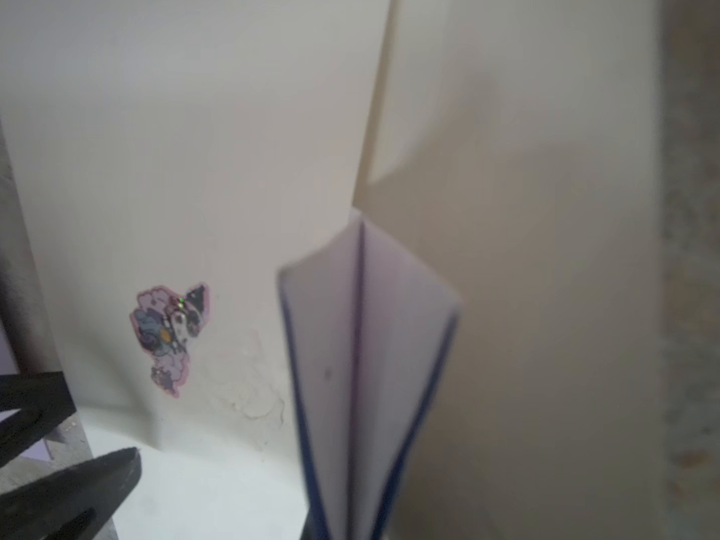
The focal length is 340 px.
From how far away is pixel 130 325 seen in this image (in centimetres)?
9.5

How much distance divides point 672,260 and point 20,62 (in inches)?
5.75

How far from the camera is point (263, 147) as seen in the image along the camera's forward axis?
0.238 feet

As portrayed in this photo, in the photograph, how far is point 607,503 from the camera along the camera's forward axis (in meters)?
0.074

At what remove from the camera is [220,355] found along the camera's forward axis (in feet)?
0.291

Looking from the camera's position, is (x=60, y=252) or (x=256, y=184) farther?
(x=60, y=252)

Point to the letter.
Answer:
(365,377)

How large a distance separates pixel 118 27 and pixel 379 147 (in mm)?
63

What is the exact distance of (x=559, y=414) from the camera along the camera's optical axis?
7.2 centimetres

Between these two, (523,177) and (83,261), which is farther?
(83,261)

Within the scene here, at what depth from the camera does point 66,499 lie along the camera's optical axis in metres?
0.075

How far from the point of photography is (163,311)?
0.090 metres

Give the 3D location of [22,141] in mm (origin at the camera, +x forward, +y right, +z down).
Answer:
(89, -93, -33)

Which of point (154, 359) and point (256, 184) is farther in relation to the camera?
point (154, 359)

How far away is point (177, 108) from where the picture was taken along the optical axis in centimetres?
7.5

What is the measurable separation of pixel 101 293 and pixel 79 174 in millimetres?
32

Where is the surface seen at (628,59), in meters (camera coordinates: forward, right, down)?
(0.057, 0.039, -0.028)

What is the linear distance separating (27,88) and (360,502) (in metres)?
0.127
